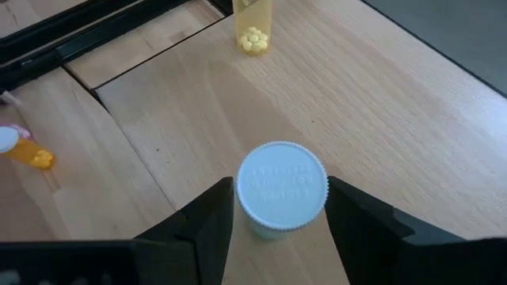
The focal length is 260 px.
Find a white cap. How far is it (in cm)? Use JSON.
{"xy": [283, 198], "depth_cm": 7.6}
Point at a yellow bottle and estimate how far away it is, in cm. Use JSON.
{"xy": [20, 149], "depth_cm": 25.7}
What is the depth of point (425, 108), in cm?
15.6
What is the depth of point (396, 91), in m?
0.161
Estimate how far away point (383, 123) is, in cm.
15.1
